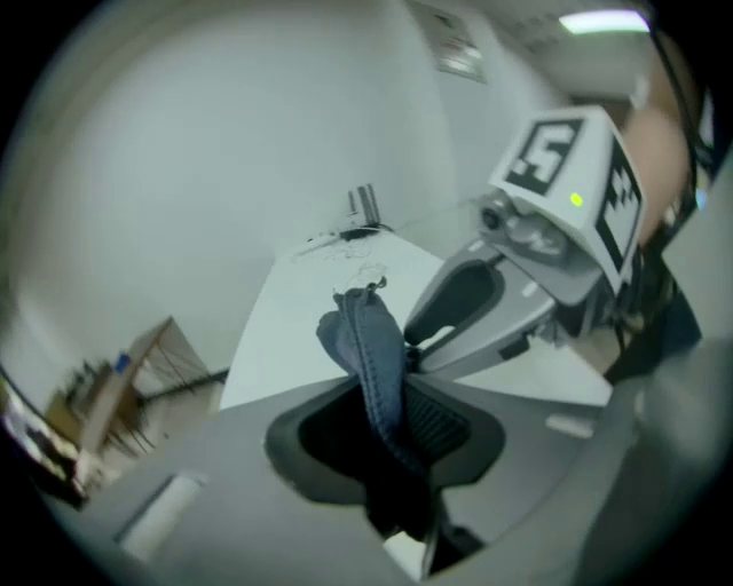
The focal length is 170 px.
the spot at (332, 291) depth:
46.7 cm
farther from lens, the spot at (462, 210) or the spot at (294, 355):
The spot at (462, 210)
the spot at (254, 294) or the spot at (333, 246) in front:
The spot at (333, 246)
